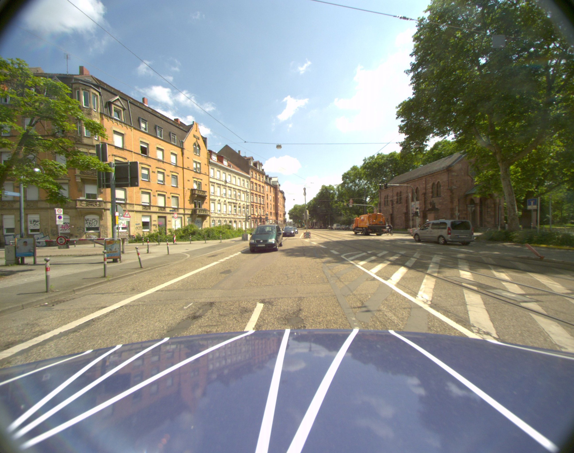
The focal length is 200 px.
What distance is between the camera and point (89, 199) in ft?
75.3

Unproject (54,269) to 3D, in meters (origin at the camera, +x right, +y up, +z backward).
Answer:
(-10.36, -1.79, -8.94)

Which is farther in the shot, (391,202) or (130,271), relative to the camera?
(391,202)

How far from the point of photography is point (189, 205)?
1360 inches

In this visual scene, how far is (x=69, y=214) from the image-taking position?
21.9 m

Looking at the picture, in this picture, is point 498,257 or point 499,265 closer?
point 499,265

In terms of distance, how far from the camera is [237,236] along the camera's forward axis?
29943 millimetres

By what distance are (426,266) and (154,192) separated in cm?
3298

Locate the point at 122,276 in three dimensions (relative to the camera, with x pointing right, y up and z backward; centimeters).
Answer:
(-614, -178, -746)

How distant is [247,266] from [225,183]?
127 feet

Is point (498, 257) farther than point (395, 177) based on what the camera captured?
No

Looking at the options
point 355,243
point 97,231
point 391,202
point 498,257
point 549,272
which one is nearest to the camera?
point 549,272

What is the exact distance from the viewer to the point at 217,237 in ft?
81.0

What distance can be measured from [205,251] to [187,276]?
776 centimetres

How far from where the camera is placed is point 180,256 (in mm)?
12771

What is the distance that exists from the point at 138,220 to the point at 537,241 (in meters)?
38.8

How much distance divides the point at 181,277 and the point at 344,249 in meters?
10.7

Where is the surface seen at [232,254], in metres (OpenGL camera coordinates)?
(-3.61, -1.65, -13.00)

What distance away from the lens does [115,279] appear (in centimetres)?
712

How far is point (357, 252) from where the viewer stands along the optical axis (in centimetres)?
1280

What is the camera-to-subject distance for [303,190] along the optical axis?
80.4ft

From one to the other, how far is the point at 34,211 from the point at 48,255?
40.1 ft

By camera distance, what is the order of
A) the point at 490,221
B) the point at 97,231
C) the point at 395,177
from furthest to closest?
the point at 395,177
the point at 490,221
the point at 97,231
